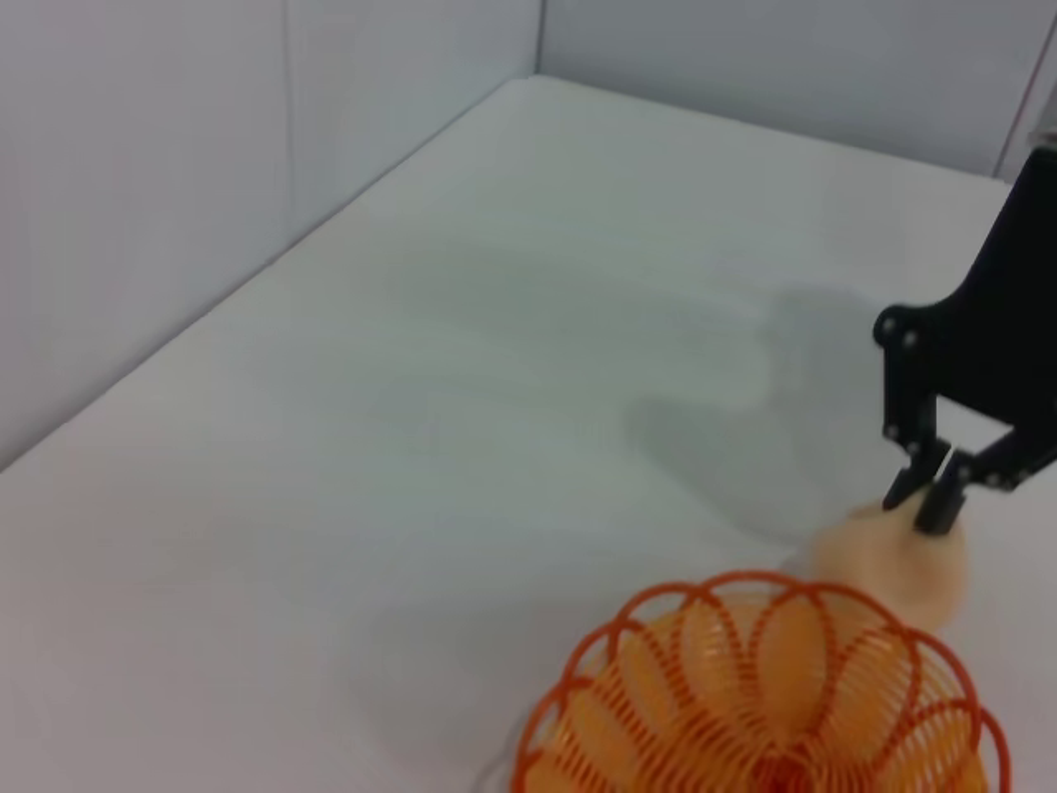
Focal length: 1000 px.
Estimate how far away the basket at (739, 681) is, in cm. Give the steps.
True span: about 13.3 cm
Edge pixels: (558, 682), (969, 681)
Span in pixels = sqrt((969 - 558)^2 + (682 - 681)^2) = 411 px
Distance from the camera = focal length * true span / span in pixels = 1000 * 13.3 / 411 = 32.4 cm
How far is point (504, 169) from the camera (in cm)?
69.3
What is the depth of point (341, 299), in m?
0.543
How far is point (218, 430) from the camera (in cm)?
44.9
